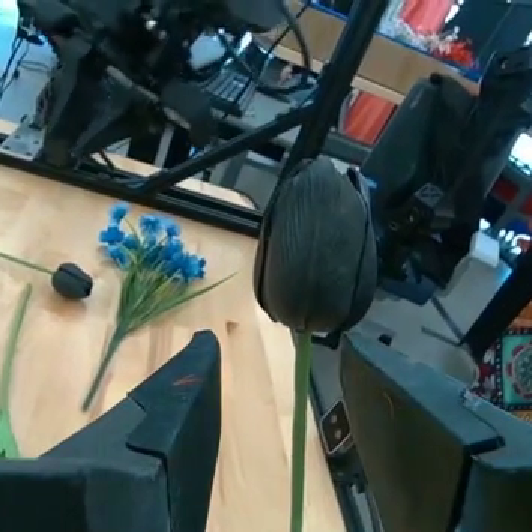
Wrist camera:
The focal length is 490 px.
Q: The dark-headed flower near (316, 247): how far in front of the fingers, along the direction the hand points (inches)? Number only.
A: 0.8
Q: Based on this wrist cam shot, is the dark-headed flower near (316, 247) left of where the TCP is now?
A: No
